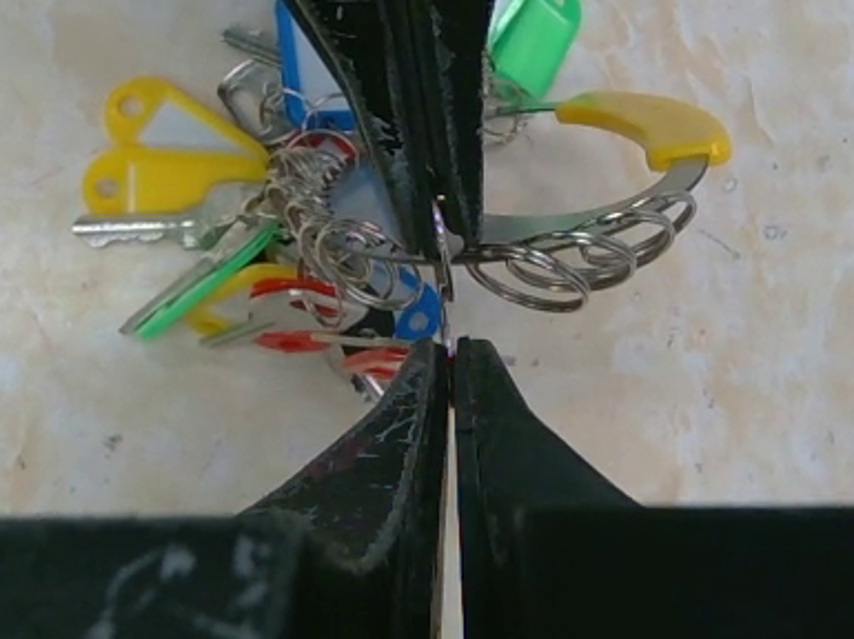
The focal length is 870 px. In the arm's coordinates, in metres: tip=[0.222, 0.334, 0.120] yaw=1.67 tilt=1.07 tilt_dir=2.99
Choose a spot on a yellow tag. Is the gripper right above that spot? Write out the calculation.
Yellow tag: pixel (129, 180)
Spot straight below the gripper: (307, 357)
Error right in the picture ≈ -0.050 m
Error up in the picture ≈ 0.046 m
Picture right, in the arm's axes = (cos(yaw), sin(yaw)) = (cos(1.67), sin(1.67)) = (-0.099, 0.995)
Picture up, in the arm's axes = (-sin(yaw), cos(yaw)) = (-0.995, -0.099)
Move = error right × picture right + error up × picture up = -0.050 × (-0.099, 0.995) + 0.046 × (-0.995, -0.099) = (-0.041, -0.054) m
Goal = tip + move = (0.222, 0.334) + (-0.041, -0.054) = (0.181, 0.280) m
Length of the move = √((-0.041)² + (-0.054)²) = 0.068 m
Lined up (within 0.02 m)? 0.068 ≥ 0.02, so no
